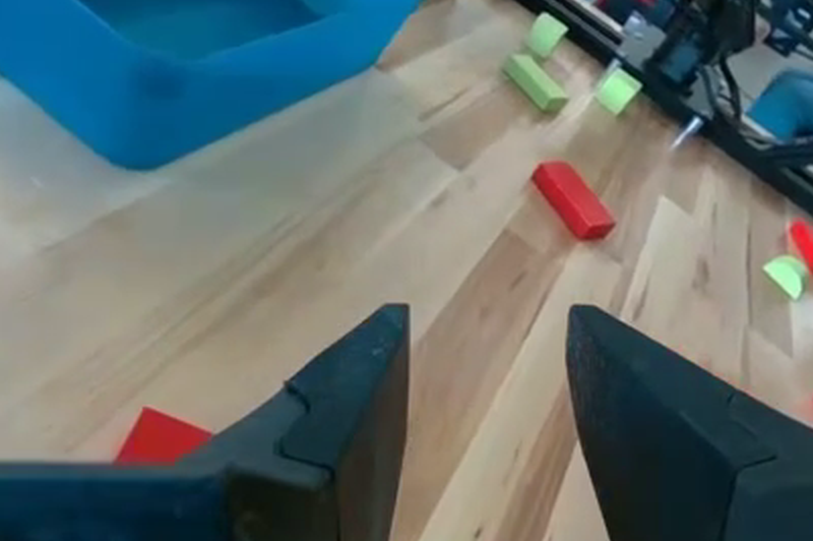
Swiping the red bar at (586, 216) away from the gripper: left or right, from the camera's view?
Right.
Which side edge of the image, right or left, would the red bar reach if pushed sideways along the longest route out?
Left.
